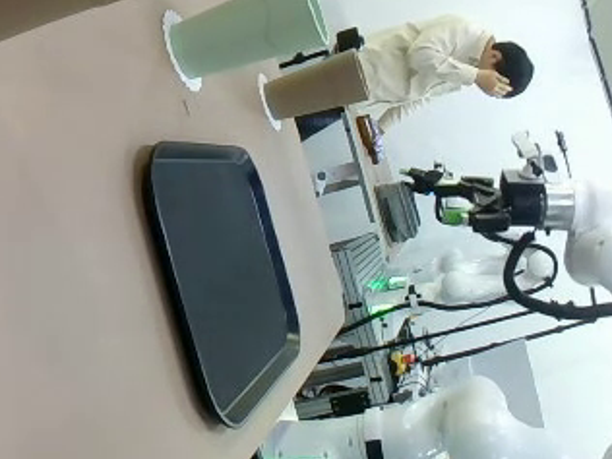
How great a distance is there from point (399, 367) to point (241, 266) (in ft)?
6.398

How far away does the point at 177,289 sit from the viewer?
56.1 centimetres

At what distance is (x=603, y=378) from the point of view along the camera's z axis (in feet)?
10.950

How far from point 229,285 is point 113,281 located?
0.243 meters

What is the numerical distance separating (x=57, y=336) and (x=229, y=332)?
0.298 metres

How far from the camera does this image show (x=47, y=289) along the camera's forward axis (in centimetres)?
39.6

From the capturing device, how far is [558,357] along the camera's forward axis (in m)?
3.335

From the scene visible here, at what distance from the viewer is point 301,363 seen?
0.948 meters

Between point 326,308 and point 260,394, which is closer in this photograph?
point 260,394

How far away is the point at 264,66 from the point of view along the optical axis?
3.947 feet

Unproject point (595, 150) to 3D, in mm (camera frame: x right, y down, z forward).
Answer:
(1525, -421, 3473)

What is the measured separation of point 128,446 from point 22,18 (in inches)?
11.15

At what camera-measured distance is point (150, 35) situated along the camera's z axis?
682 mm

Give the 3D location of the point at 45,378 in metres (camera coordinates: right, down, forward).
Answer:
(-0.146, 0.084, 0.372)

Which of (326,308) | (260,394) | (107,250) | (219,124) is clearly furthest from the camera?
(326,308)

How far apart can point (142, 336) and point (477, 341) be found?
2.652 metres

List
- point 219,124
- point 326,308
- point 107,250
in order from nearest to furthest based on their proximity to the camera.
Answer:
point 107,250 → point 219,124 → point 326,308

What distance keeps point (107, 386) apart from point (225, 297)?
0.268 m

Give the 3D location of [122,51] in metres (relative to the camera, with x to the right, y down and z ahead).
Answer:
(-0.161, -0.161, 0.599)

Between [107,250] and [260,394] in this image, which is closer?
[107,250]

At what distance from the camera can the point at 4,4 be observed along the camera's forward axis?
0.959 feet

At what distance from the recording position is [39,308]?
1.258ft
